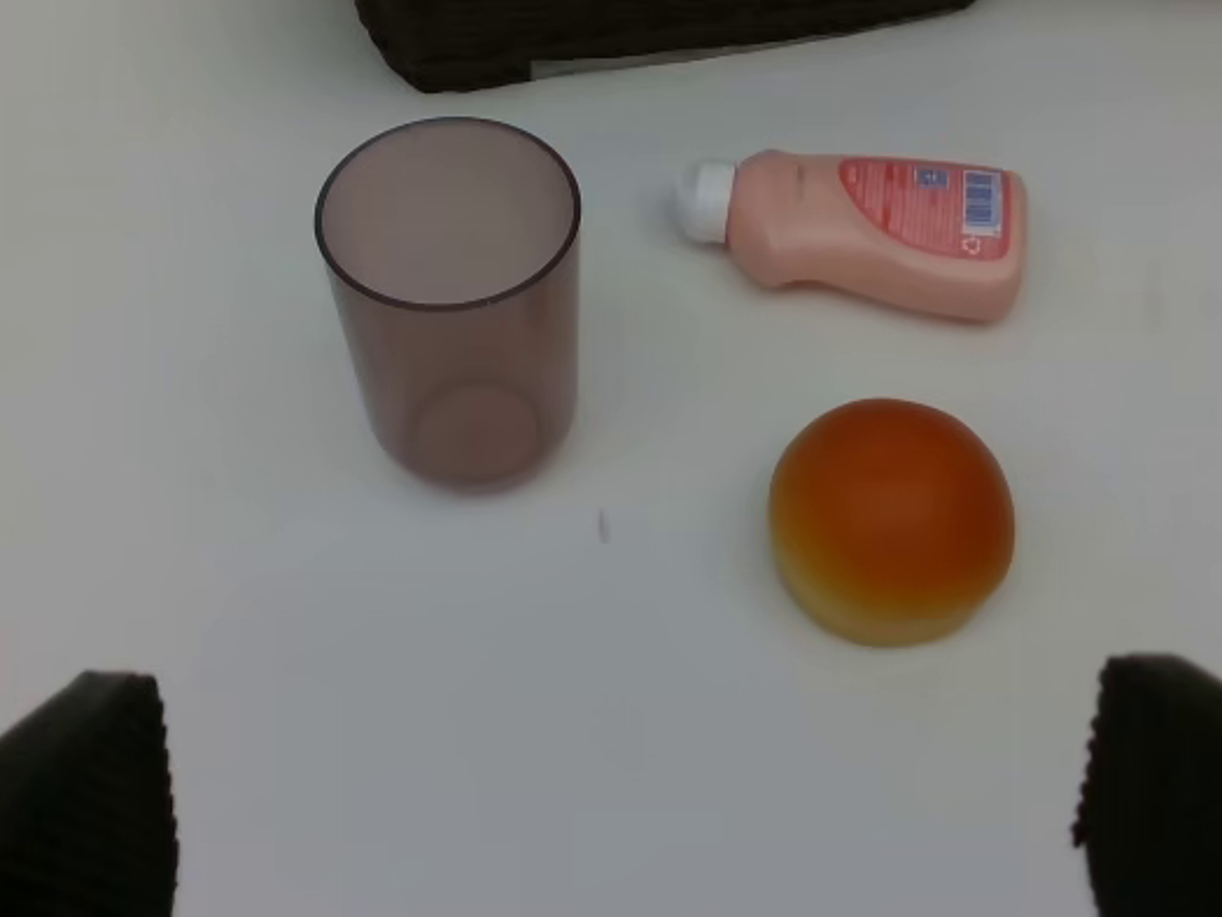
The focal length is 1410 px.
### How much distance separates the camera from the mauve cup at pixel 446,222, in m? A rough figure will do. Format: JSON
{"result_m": 0.39}

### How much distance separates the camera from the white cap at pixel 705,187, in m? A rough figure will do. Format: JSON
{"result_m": 0.47}

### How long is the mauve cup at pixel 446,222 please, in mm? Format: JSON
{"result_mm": 107}

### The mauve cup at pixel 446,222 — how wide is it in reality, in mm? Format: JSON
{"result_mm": 63}

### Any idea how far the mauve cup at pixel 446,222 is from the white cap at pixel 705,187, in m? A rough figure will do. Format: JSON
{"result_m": 0.11}

